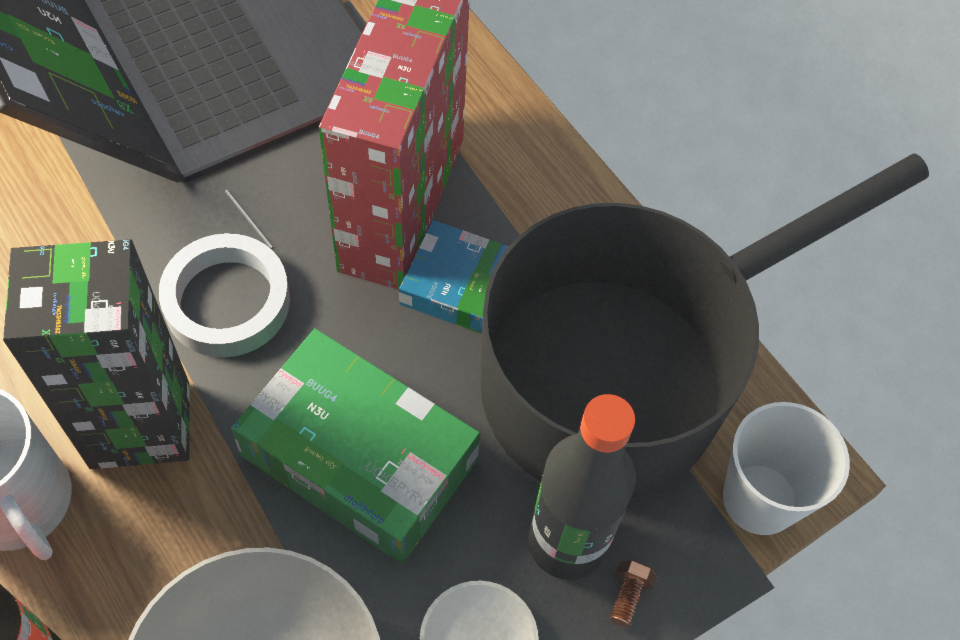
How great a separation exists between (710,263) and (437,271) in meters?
0.220

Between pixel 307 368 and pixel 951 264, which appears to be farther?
pixel 951 264

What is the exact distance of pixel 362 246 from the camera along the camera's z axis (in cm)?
96.2

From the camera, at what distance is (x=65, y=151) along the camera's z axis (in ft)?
3.477

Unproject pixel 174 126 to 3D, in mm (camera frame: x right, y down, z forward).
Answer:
(-268, -170, 1061)

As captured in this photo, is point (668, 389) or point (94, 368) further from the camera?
point (668, 389)

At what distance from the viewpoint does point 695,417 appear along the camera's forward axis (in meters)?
0.958

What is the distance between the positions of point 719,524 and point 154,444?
42.9 cm

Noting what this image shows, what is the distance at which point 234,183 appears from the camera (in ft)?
3.447

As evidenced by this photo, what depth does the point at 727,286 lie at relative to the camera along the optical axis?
36.02 inches

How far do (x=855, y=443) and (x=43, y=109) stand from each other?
1406mm

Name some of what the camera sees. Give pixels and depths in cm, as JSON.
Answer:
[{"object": "box", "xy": [394, 134], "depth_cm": 83.6}]

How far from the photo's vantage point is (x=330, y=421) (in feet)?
2.913

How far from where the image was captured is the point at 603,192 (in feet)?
3.485

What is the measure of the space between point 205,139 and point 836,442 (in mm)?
585

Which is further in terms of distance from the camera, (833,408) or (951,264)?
(951,264)

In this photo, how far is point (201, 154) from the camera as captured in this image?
1049mm

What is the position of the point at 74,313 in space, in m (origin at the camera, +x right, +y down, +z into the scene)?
(-0.249, -0.004, 0.742)
